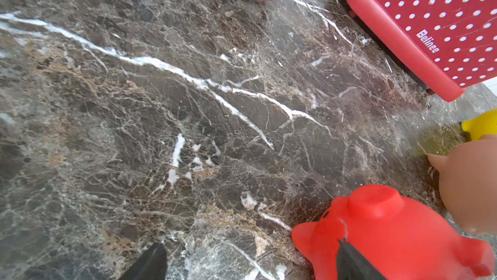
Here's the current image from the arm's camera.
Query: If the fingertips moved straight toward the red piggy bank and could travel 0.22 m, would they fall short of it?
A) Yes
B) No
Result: B
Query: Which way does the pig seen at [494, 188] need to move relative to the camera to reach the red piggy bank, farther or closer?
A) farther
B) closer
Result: B
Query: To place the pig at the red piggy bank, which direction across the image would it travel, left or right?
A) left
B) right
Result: A
